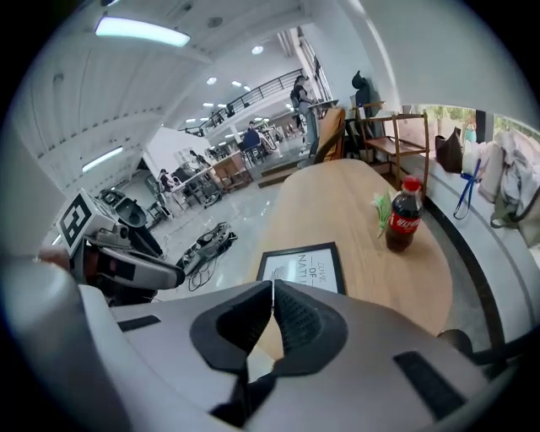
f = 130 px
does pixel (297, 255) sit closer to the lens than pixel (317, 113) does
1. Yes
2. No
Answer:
1
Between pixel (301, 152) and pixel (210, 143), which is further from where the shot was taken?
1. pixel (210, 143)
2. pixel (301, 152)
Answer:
1
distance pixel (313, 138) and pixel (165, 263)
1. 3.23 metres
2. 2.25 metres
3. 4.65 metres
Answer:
1
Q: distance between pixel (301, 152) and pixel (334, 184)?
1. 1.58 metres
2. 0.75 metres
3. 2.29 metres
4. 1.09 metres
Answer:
3
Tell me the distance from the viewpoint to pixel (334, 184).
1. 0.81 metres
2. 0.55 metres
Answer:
2
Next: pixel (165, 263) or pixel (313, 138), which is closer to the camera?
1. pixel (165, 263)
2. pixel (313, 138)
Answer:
1
